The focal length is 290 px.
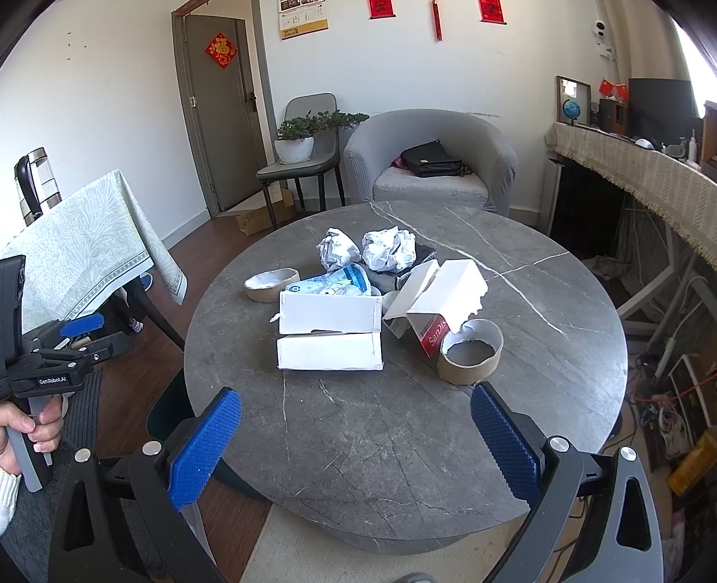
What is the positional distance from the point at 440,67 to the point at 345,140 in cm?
73.1

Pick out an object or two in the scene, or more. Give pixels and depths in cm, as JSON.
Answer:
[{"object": "round grey counter", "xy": [403, 432], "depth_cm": 16.3}, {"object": "plastic wrapper", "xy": [331, 283], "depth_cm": 26.0}]

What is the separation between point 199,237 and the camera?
193.9cm

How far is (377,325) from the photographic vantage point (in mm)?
193

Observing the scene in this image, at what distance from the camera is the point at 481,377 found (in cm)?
18.3

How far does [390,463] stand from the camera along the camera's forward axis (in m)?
0.147

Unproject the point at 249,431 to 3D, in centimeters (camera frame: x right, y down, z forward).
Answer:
(-7.5, 9.6, 17.0)

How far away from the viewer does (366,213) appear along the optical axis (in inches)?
17.86

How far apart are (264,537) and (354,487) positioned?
57.6 cm

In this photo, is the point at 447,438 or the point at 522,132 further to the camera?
the point at 522,132

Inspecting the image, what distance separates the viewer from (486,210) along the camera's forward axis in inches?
40.98

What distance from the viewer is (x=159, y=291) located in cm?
136.7

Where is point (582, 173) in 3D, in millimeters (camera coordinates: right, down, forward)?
(1150, -622, 1031)

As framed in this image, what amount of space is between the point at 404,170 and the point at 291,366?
4.374 feet

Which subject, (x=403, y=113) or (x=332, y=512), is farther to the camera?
(x=403, y=113)

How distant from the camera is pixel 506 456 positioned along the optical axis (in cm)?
7.2

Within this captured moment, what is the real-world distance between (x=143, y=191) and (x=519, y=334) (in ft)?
7.591

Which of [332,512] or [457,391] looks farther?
[457,391]
